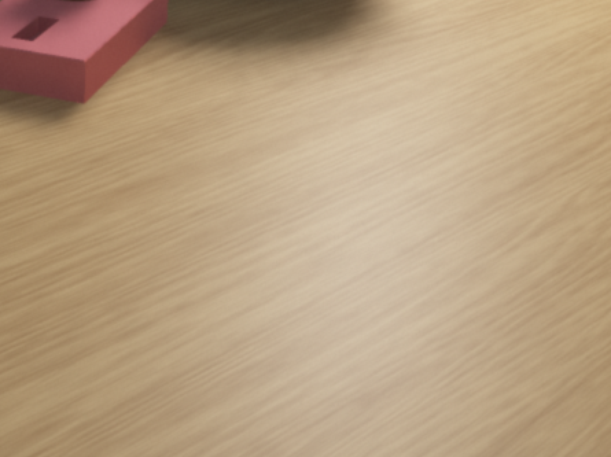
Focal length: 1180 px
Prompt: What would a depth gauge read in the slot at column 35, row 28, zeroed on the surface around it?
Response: Roughly 0.006 meters

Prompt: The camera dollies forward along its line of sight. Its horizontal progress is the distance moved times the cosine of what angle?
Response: Roughly 29 degrees

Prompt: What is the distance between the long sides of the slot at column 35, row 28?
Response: Roughly 0.008 meters

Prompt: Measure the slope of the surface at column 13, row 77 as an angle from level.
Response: Roughly 90 degrees

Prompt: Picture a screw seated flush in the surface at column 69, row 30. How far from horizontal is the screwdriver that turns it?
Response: Roughly 90 degrees

